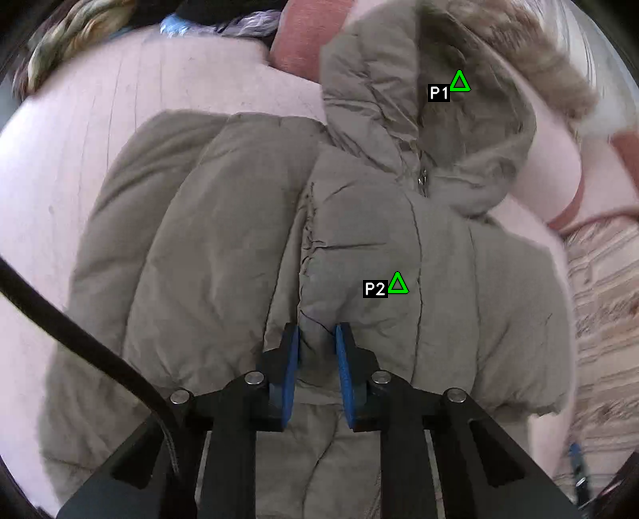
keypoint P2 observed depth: 0.131 m.
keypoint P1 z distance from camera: 0.211 m.
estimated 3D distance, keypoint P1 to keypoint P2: 0.302 m.
